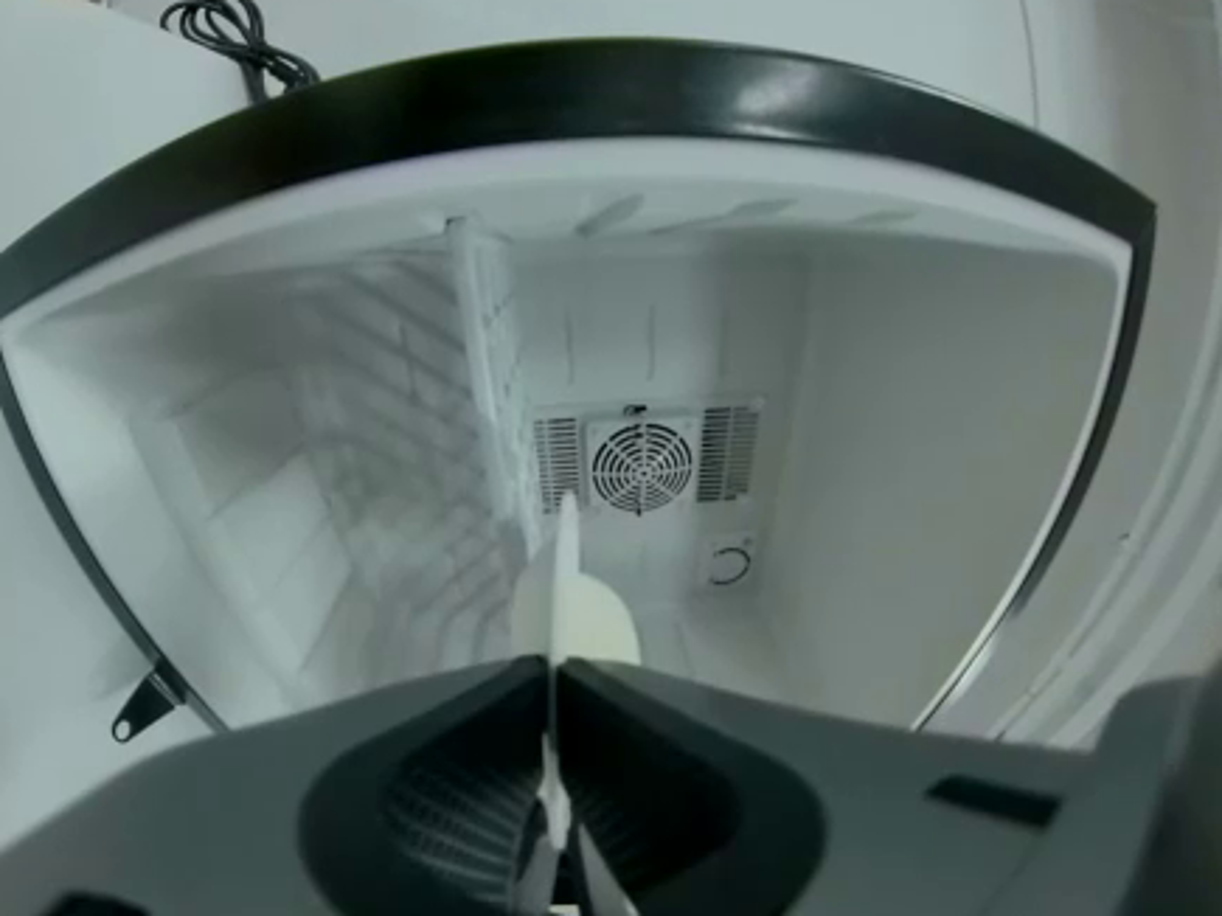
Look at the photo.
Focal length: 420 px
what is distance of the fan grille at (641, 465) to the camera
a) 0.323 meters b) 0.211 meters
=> a)
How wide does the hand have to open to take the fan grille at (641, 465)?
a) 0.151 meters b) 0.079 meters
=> b)
